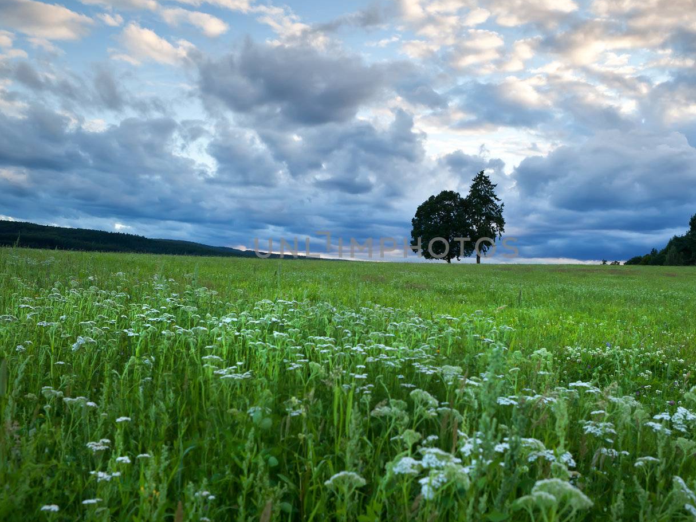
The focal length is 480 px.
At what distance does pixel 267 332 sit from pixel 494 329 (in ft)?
13.8

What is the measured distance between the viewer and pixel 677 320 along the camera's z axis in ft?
42.9

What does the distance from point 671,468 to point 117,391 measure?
467cm

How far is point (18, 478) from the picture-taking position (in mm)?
2599

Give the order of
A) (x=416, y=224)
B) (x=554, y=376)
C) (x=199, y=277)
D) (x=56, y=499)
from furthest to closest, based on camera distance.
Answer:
(x=416, y=224) > (x=199, y=277) > (x=554, y=376) > (x=56, y=499)

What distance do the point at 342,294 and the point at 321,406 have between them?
9878mm

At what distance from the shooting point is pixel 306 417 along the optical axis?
327 centimetres

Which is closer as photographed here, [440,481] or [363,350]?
[440,481]

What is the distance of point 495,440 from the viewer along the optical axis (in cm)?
250

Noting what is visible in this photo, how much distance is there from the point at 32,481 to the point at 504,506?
2762mm

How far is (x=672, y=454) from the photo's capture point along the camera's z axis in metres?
3.33

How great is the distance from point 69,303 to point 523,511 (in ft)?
25.7

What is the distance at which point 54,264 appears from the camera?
15262mm

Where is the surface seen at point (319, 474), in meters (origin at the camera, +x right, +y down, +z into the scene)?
(-0.17, 1.36, 3.14)

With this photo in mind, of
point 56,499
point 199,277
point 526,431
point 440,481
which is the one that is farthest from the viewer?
point 199,277

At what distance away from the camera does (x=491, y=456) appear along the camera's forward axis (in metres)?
2.05

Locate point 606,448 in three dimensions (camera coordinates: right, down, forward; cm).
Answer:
(187, 135, 339)

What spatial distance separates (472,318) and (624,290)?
1679cm

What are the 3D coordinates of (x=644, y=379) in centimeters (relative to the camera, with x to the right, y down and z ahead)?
(464, 186, 727)

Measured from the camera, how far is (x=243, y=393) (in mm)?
4379

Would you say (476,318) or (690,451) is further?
(476,318)

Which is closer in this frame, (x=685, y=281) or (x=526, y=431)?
(x=526, y=431)

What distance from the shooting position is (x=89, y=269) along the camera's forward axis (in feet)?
49.3
